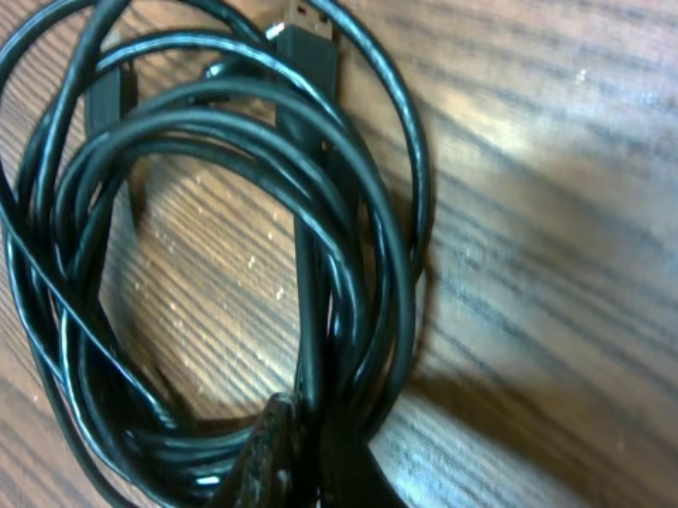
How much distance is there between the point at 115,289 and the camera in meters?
0.16

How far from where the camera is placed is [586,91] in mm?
98

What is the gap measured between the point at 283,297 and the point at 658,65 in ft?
0.33

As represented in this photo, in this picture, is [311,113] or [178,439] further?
[178,439]

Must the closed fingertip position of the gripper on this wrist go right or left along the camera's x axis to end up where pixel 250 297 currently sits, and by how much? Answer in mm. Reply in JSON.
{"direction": "left", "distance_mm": 21}

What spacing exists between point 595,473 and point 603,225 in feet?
0.17

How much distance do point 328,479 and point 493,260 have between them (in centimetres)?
6.4

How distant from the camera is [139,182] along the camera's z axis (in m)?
0.15

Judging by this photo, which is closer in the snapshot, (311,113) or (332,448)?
(332,448)

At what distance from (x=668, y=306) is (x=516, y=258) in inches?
1.17

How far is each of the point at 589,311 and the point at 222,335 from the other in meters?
0.10

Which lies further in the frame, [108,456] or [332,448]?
[108,456]

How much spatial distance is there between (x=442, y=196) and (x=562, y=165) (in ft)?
0.09

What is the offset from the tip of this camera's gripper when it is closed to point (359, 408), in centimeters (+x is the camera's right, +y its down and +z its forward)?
(0.9, 0.2, 1.4)

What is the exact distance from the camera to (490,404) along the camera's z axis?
107 millimetres

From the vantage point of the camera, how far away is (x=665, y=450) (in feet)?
0.31

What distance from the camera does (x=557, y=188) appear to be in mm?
101

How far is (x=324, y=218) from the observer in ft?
0.34

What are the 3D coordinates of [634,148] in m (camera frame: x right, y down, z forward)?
(0.060, -0.021, 0.095)

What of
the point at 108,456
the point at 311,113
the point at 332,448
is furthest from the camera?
the point at 108,456

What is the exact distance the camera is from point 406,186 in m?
0.11

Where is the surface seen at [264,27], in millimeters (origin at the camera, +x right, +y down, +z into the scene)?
(-21, -65, 129)

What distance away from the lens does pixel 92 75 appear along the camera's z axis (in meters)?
0.12

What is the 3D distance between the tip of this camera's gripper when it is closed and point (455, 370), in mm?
36

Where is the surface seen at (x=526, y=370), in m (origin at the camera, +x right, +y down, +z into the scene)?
(0.042, 0.026, 0.104)

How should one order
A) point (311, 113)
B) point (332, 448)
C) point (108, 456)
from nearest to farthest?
point (332, 448), point (311, 113), point (108, 456)

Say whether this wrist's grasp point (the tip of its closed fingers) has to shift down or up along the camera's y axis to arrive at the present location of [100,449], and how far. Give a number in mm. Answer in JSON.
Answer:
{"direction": "down", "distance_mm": 22}
